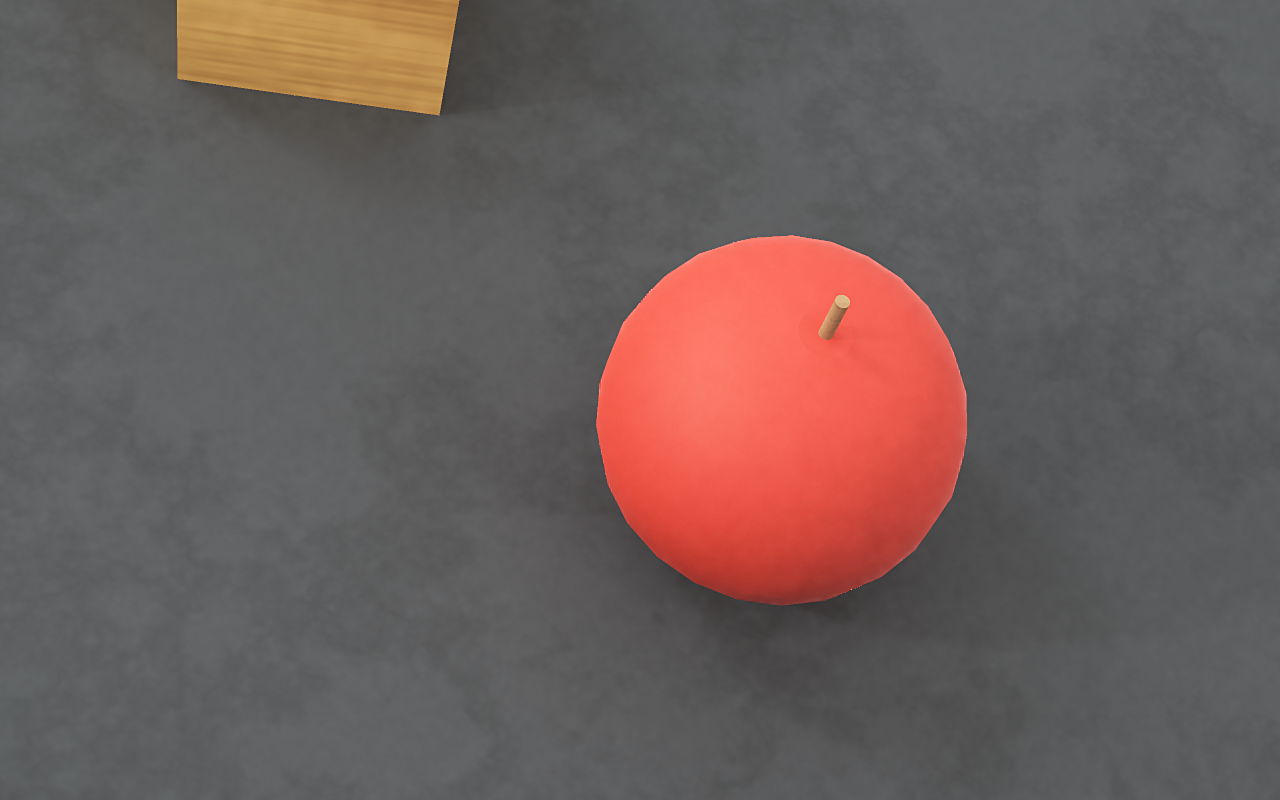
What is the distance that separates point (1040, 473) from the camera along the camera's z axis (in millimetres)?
406

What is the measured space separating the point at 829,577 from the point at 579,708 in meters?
0.052

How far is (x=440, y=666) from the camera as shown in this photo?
36.2 centimetres

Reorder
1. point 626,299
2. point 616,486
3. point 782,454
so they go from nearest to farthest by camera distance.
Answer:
1. point 782,454
2. point 616,486
3. point 626,299

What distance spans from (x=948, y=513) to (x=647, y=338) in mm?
83

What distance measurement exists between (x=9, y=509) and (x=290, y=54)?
0.106 meters

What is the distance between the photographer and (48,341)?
0.379m

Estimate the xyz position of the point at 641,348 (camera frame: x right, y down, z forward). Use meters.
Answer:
(0.000, -0.009, 0.348)

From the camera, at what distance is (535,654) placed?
1.204 feet

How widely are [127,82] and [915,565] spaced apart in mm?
182

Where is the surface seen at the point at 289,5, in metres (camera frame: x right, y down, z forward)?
(-0.067, -0.075, 0.392)

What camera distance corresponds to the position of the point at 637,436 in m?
0.345

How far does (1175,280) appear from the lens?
0.435 m

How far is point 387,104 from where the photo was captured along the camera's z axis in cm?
41.7

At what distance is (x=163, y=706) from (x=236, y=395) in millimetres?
62

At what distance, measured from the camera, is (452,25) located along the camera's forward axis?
1.297 feet

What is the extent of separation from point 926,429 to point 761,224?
0.093 metres

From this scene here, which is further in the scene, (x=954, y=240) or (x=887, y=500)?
(x=954, y=240)

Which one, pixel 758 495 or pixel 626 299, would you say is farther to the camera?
pixel 626 299

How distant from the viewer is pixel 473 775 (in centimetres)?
35.4

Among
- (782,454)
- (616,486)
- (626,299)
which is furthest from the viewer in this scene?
(626,299)

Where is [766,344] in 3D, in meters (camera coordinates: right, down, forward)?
(0.021, -0.009, 0.337)
